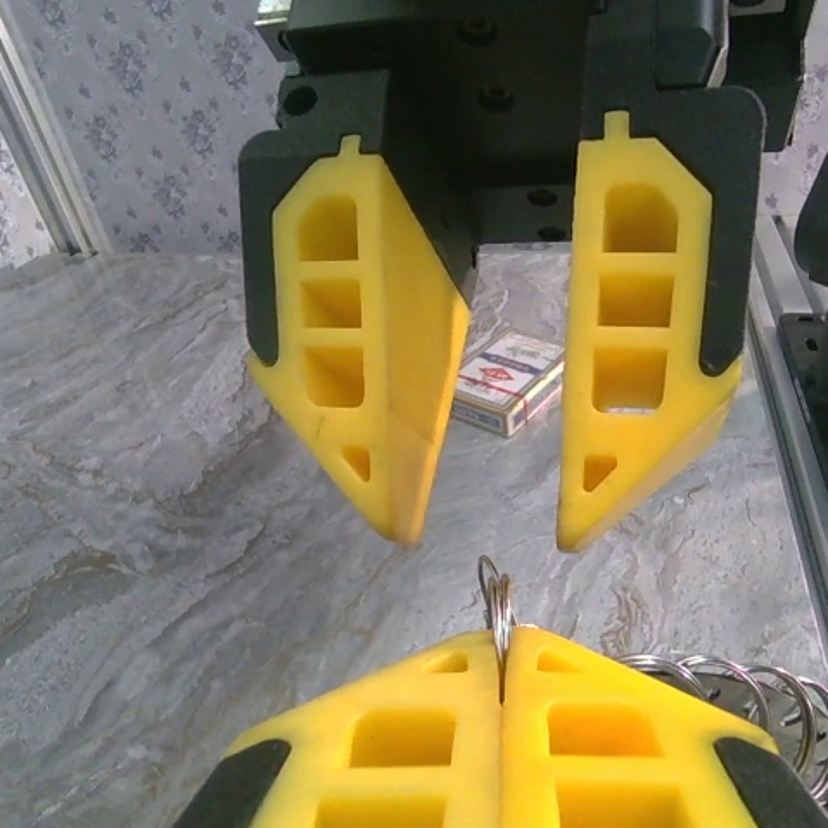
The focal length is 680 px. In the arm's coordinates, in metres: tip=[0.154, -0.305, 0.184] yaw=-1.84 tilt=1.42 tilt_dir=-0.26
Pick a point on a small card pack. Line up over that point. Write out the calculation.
Small card pack: pixel (505, 381)
Spot straight below the gripper: below the image
Error right in the image ≈ -0.006 m
Error up in the image ≈ 0.304 m
Image right, in the arm's axes = (cos(yaw), sin(yaw)) = (cos(-1.84), sin(-1.84)) = (-0.266, -0.964)
Image up, in the arm's axes = (-sin(yaw), cos(yaw)) = (0.964, -0.266)
Move = error right × image right + error up × image up = -0.006 × (-0.266, -0.964) + 0.304 × (0.964, -0.266) = (0.295, -0.075) m
Target = tip + move = (0.154, -0.305) + (0.295, -0.075) = (0.449, -0.380) m
Length of the move = √(0.295² + (-0.075)²) = 0.304 m
Lined up before the move (within 0.02 m)? 0.304 ≥ 0.02, so no
